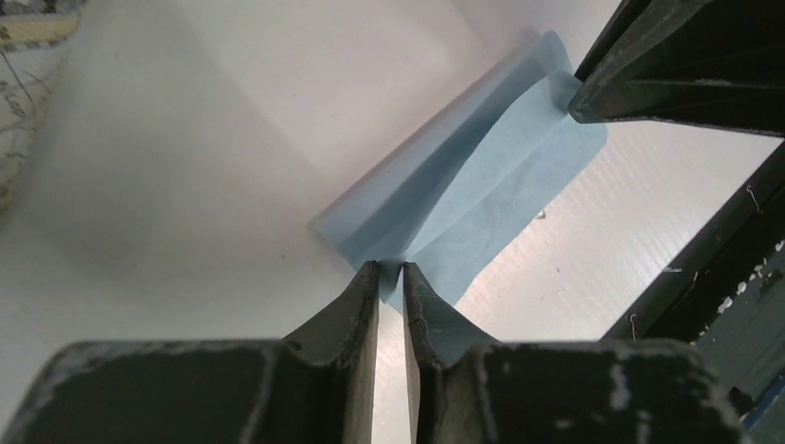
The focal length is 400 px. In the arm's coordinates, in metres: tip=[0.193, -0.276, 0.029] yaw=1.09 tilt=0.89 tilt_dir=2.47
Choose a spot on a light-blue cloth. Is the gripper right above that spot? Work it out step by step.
Light-blue cloth: at (437, 210)
Where the gripper would land: (381, 267)
Gap right in the picture ≈ 0.024 m
Gap up in the picture ≈ 0.024 m
Picture right, in the arm's axes = (cos(yaw), sin(yaw)) = (cos(1.09), sin(1.09)) = (0.462, 0.887)
Picture up, in the arm's axes = (-sin(yaw), cos(yaw)) = (-0.887, 0.462)
Move = gap right · picture right + gap up · picture up = 0.024 · (0.462, 0.887) + 0.024 · (-0.887, 0.462) = (-0.010, 0.032) m
Target = tip + move = (0.193, -0.276) + (-0.010, 0.032) = (0.183, -0.244) m
Distance to move = √((-0.010)² + 0.032²) = 0.034 m
Lined up (within 0.02 m)? 0.034 ≥ 0.02, so no
